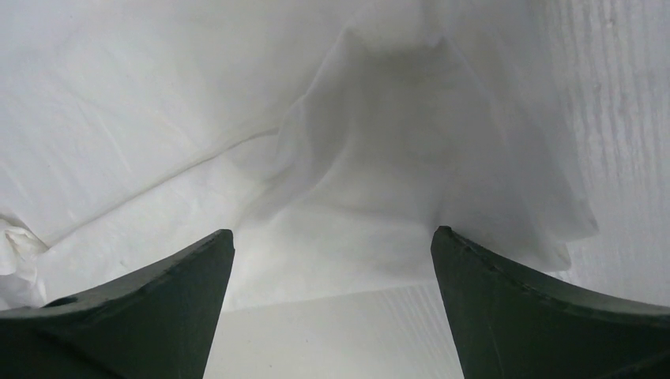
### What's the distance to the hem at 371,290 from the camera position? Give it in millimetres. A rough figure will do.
Around 190 mm

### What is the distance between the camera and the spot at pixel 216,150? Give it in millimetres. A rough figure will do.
Around 185 mm

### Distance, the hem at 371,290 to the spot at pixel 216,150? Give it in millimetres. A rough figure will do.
Around 115 mm

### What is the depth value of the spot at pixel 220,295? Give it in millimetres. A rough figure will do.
Around 132 mm

